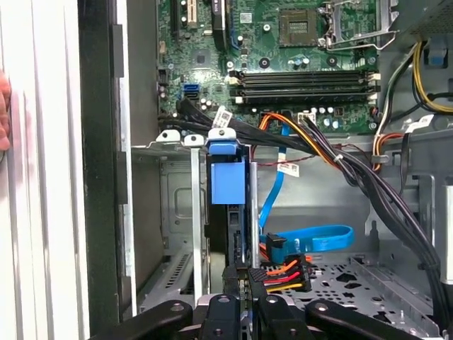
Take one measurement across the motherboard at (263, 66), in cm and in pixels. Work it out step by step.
Real size ≈ 24.3 cm
Edges: (158, 66), (376, 66)
Apparent size = 376 − 158 = 218 px
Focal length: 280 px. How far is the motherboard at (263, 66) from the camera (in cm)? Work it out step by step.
Depth = focal length × real size ÷ apparent size = 280 × 24.3 ÷ 218 = 31.2 cm
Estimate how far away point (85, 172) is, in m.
0.164
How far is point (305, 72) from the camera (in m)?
0.307
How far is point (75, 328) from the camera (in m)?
0.349
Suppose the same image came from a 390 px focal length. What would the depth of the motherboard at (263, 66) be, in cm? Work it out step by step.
Depth = focal length × real size ÷ apparent size = 390 × 24.3 ÷ 218 = 43.5 cm
